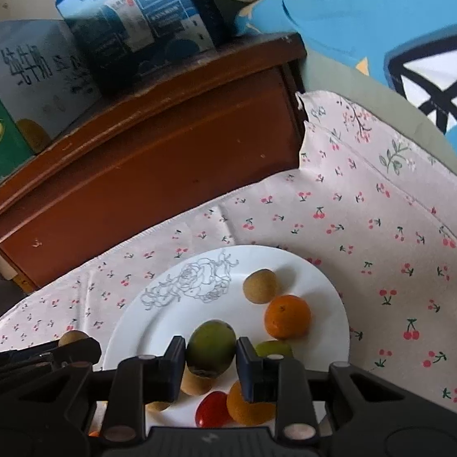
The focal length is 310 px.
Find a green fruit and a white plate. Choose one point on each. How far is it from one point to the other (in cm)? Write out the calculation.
Green fruit: pixel (212, 345), depth ≈ 13.6 cm
White plate: pixel (200, 289), depth ≈ 28.3 cm
Difference in the image plane ≈ 1.9 cm
Depth difference = 28.3 − 13.6 = 14.7 cm
Distance = √(difference in the image plane² + depth difference²) = √(1.9² + 14.7²) = 14.8 cm
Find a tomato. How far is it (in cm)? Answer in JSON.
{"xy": [212, 413], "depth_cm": 18.3}
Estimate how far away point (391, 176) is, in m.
0.206
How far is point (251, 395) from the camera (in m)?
0.096
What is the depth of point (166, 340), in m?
0.261
